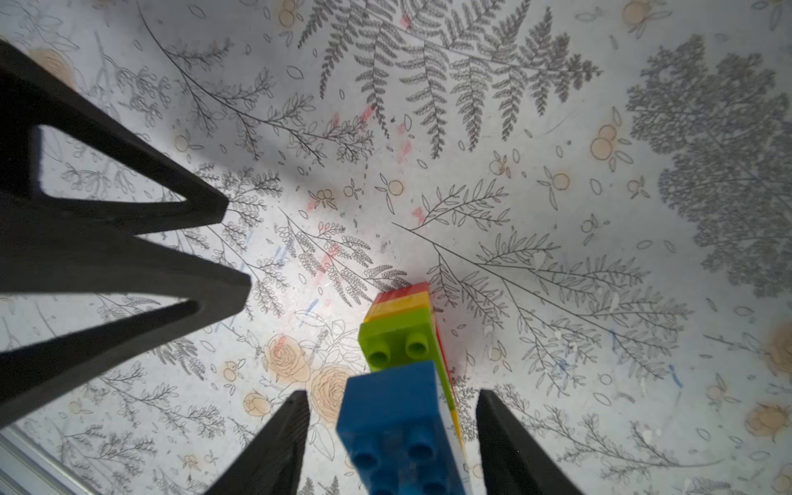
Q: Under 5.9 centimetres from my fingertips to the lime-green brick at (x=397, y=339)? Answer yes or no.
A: yes
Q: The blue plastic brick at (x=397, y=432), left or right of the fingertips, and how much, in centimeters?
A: Just about 0.1 centimetres to the right.
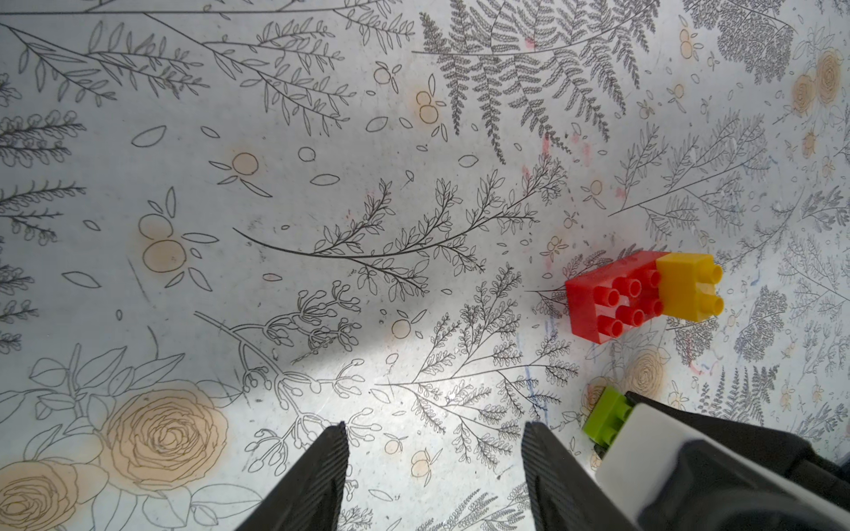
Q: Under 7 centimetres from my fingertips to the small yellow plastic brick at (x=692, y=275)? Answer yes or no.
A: no
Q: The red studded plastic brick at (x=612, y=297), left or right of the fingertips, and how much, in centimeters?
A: Just about 9.5 centimetres to the right.
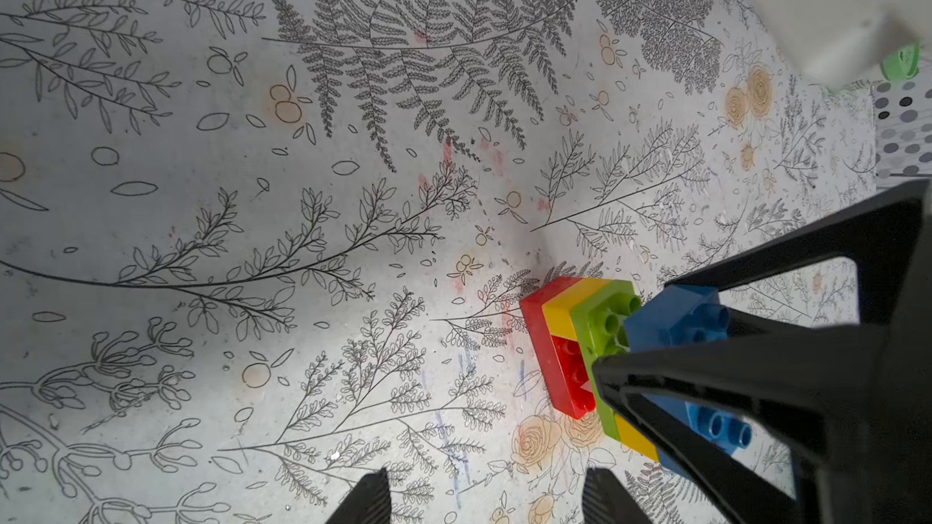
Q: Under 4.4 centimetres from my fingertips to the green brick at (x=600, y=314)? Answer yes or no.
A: no
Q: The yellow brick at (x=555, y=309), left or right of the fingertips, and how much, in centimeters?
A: Just about 3.5 centimetres to the right.
